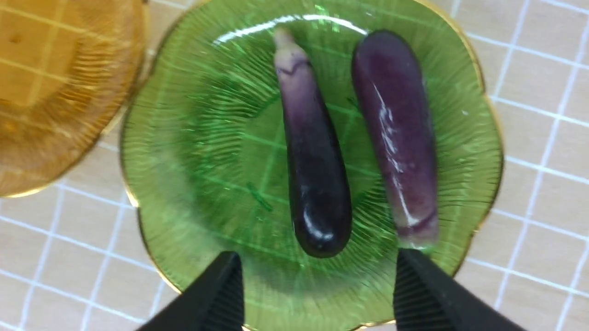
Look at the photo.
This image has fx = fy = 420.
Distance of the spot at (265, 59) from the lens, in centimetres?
31.0 cm
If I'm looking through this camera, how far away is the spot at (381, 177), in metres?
0.284 m
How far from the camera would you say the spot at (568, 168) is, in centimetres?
31.1 cm
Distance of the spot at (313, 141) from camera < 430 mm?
yes
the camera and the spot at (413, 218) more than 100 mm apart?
yes
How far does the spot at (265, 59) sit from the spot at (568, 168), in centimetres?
23.9 cm
